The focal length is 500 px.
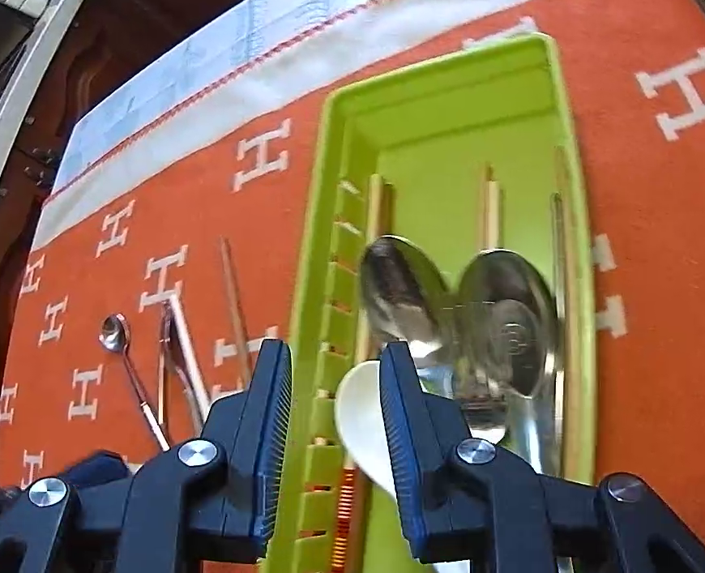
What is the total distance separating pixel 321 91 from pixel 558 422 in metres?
0.261

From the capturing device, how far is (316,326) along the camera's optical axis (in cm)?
21.3

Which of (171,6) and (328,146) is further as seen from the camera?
(171,6)

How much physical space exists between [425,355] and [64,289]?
1.255 ft

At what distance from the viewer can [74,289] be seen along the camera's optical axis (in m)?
0.416

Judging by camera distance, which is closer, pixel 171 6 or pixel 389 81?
pixel 389 81

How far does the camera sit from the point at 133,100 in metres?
0.509

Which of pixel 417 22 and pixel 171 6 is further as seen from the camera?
pixel 171 6

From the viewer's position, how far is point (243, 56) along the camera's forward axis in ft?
1.333

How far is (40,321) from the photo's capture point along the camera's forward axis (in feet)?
1.436

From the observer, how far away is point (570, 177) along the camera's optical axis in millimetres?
165

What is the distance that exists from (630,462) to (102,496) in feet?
0.573

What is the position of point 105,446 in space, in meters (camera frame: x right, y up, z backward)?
(-0.176, -0.121, -0.317)

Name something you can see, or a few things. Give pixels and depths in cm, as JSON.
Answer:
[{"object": "white spoon", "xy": [364, 419], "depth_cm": 19.3}, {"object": "lime-green utensil tray", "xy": [441, 70], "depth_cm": 22.0}]

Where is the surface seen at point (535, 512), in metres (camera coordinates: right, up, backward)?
(0.028, -0.035, -0.067)

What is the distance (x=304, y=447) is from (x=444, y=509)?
13.2 cm

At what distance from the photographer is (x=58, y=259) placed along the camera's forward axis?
1.510 ft

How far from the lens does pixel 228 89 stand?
0.390 meters
